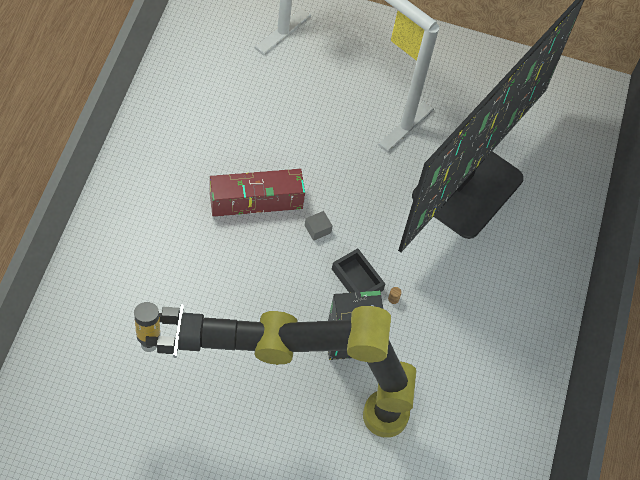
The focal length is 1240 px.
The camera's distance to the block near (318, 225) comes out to 2.59 meters.
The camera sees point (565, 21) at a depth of 2.44 meters.
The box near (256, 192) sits 2.57 meters from the camera.
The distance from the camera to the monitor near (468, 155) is 2.47 meters.
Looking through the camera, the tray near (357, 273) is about 2.57 meters away.
